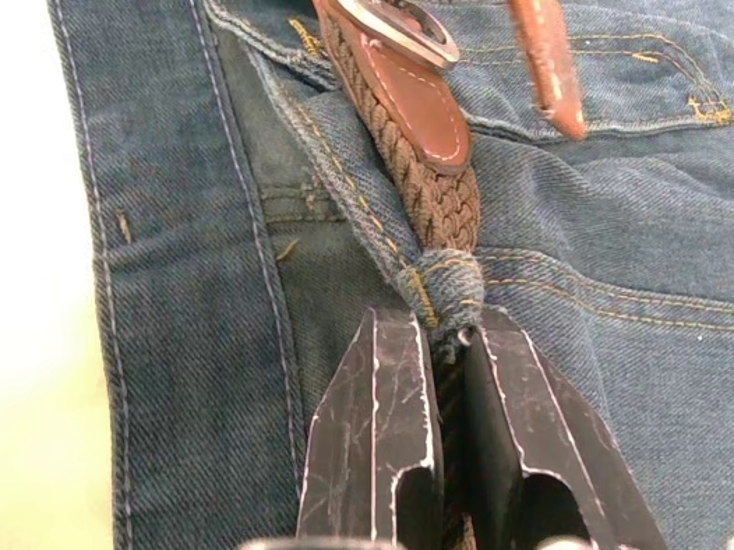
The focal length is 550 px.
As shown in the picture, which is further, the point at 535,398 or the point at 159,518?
the point at 159,518

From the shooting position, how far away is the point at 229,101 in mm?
153

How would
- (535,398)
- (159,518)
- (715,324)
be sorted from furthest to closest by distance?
1. (715,324)
2. (159,518)
3. (535,398)

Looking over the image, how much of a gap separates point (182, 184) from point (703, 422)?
0.155 metres

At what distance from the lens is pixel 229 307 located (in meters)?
0.126

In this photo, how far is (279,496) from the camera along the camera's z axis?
0.112m

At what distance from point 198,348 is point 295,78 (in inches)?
2.89

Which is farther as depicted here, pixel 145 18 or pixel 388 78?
pixel 145 18

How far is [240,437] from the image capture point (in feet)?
0.378

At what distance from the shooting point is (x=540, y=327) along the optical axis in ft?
0.396

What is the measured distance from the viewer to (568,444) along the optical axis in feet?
0.204

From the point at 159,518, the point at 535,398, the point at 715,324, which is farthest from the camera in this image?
the point at 715,324

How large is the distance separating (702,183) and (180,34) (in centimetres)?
17.7

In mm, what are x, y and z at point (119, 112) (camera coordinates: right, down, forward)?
(-66, -43, 147)

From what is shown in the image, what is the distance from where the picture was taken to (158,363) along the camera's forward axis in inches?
4.67

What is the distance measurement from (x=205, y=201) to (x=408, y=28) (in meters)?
0.065

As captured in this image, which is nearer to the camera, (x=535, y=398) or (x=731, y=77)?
(x=535, y=398)

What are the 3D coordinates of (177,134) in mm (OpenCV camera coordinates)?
(-50, -37, 146)

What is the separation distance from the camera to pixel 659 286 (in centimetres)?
16.0

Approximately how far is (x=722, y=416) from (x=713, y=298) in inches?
1.45

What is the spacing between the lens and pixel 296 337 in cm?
12.7

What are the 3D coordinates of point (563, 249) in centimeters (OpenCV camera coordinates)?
(5.4, -0.7, 14.8)
